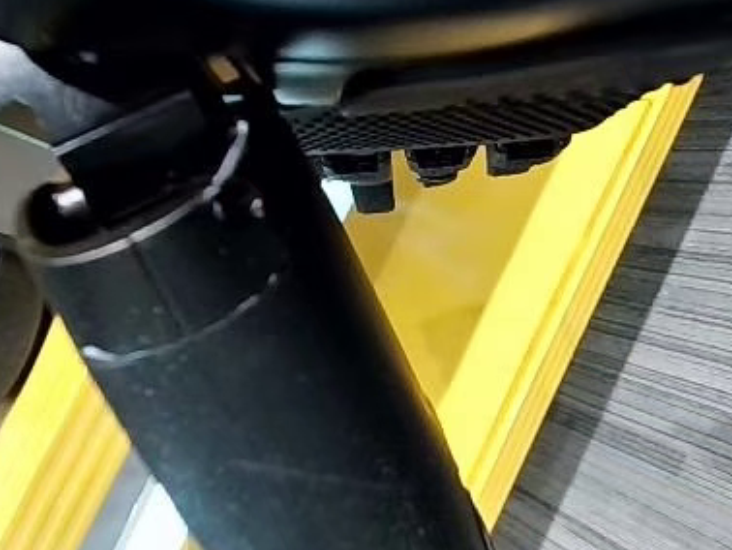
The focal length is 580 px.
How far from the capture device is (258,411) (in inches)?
2.65

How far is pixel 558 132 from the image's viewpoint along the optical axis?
0.08 m

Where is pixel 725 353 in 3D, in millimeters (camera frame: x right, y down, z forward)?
(395, 87, 636)

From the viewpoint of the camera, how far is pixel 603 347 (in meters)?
0.74

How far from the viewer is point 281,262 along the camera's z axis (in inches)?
2.51

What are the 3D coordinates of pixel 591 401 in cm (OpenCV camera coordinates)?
(28.3, 16.0, 72.4)

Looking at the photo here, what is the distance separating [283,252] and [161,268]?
1.3 cm

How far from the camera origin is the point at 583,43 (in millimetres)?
57

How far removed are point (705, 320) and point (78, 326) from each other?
0.74 metres

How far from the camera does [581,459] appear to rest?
70.2 centimetres

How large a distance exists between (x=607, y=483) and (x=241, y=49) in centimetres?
72.9

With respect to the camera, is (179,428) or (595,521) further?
(595,521)

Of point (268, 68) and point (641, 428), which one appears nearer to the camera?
point (268, 68)

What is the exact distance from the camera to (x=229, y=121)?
0.199ft

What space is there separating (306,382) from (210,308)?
0.01m

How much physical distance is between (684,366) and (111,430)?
0.60m

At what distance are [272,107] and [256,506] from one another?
1.87 inches

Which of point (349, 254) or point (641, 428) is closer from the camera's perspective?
point (349, 254)

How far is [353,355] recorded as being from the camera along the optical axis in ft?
0.23

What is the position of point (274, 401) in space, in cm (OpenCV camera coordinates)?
(-1.1, 1.5, 6.7)

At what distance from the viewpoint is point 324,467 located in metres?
0.07
